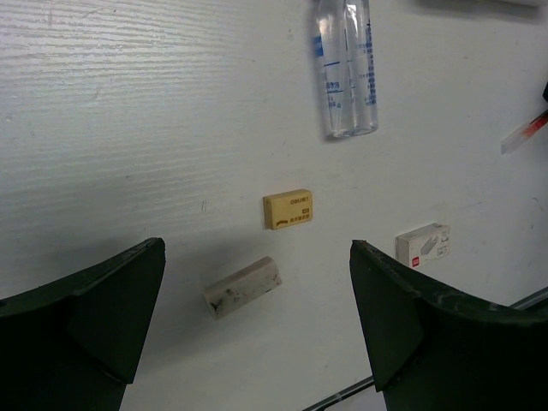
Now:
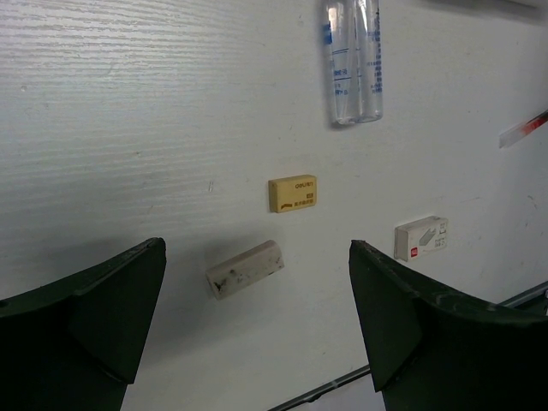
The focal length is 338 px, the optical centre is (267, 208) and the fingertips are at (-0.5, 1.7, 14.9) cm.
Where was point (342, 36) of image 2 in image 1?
[333, 48]
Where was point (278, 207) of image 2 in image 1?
[274, 224]
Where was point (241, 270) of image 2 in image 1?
[238, 288]
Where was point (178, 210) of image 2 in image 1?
[172, 231]
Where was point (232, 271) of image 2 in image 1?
[228, 290]
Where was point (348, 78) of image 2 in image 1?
[340, 91]
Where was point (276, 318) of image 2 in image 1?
[276, 334]
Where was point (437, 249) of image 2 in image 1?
[439, 257]
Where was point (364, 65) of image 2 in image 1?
[356, 77]
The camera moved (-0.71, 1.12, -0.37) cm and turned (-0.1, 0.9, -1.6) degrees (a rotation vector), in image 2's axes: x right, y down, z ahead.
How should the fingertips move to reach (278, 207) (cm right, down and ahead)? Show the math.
In image 1: (274, 224)
Lens distortion: small
With the camera's turn undone = (274, 224) rotated by (0.1, -0.9, 1.6) degrees = (268, 224)
Parallax in y = 224 - 207 = 17 px
Pixels from centre = 224 - 208 = 16 px
Depth = (focal length * move down - pixels from centre * move ahead) / parallax = (338 * 1.12 - 16 * (-0.37)) / 17 = (378.56 - (-5.92)) / 17 = 384.48 / 17 = 22.6 cm
Right of the camera = (x - centre x) * depth / focal length = (278 - 267) * 22.6 / 338 = 0.7 cm
Down from the camera = (y - centre y) * depth / focal length = (207 - 208) * 22.6 / 338 = -0.1 cm
Offset = (right, down, depth) - fingertips = (0.7, -0.1, 22.6) - (-0.5, 1.7, 14.9) = (1.2, -1.8, 7.7) cm
If I closed now, would that point be between the fingertips? no
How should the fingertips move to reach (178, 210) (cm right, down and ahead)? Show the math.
In image 1: (172, 231)
Lens distortion: small
With the camera's turn undone = (172, 231) rotated by (0.1, -0.9, 1.6) degrees = (166, 228)
Parallax in y = 228 - 210 = 18 px
Pixels from centre = 228 - 208 = 20 px
Depth = (focal length * move down - pixels from centre * move ahead) / parallax = (338 * 1.12 - 20 * (-0.37)) / 18 = (378.56 - (-7.4)) / 18 = 385.96 / 18 = 21.4 cm
Right of the camera = (x - centre x) * depth / focal length = (178 - 267) * 21.4 / 338 = -5.6 cm
Down from the camera = (y - centre y) * depth / focal length = (210 - 208) * 21.4 / 338 = 0.1 cm
Offset = (right, down, depth) - fingertips = (-5.6, 0.1, 21.4) - (-0.5, 1.7, 14.9) = (-5.1, -1.6, 6.5) cm
If I closed now, would that point be between the fingertips? no
